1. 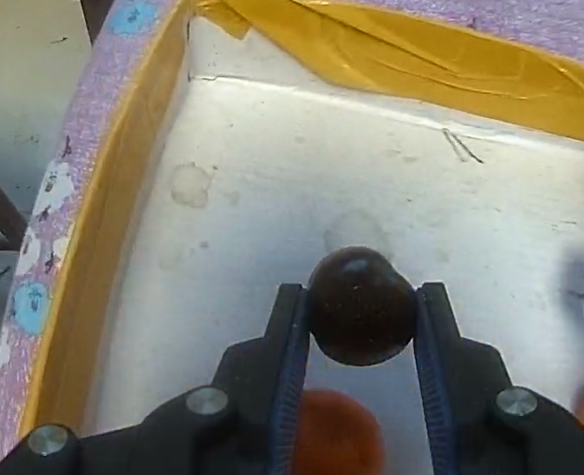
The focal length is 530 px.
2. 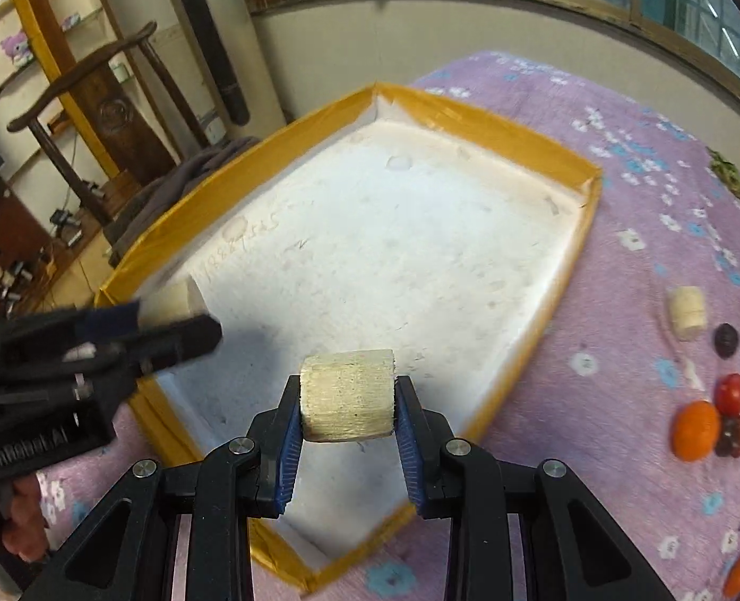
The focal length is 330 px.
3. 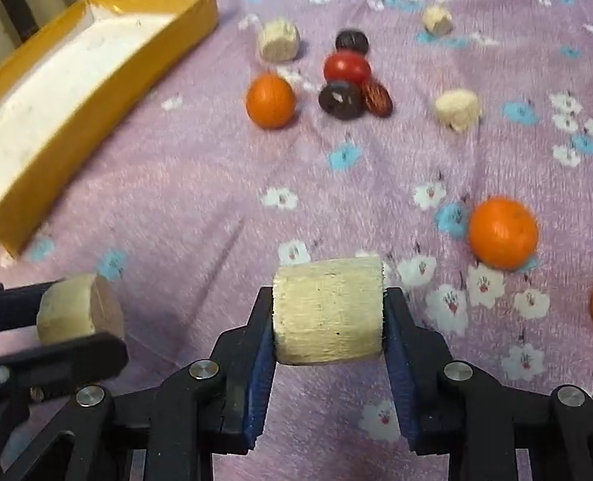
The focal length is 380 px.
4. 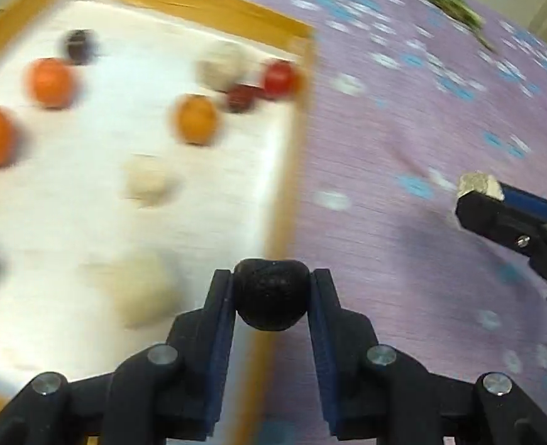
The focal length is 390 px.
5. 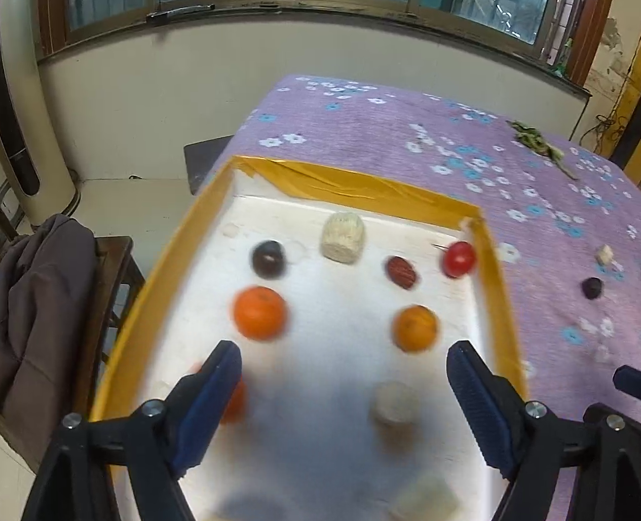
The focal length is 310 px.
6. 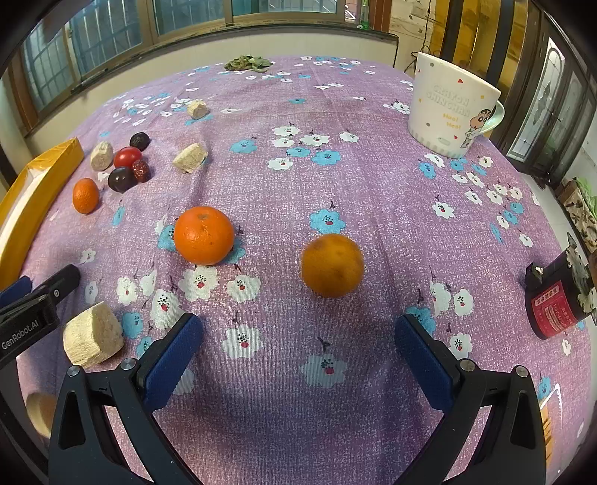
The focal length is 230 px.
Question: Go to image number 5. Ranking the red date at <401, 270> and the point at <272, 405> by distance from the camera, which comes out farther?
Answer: red date at <401, 270>

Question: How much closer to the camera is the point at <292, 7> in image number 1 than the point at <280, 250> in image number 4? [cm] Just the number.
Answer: 3

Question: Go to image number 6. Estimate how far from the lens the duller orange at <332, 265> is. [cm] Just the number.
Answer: 10

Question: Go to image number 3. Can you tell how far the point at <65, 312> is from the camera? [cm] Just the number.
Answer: 12

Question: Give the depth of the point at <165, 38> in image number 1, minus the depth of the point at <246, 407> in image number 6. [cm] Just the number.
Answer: 6

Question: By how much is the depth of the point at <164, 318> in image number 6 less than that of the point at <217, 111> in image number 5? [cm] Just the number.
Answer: 109

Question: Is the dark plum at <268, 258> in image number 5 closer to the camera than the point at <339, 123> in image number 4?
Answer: Yep

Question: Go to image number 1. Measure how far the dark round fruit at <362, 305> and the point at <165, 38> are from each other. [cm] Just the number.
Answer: 9

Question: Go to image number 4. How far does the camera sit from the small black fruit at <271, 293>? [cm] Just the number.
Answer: 12

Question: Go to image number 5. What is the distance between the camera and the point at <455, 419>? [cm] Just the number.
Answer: 17

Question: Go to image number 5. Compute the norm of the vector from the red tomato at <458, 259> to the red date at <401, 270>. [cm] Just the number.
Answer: 5

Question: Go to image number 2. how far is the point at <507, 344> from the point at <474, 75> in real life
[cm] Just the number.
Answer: 42

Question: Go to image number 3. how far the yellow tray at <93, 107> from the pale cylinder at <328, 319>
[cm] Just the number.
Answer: 25

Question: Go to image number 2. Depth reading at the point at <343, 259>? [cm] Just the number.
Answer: 21

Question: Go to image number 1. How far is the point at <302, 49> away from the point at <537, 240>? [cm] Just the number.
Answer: 11

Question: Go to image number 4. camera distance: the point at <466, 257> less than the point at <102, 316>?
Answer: Nope

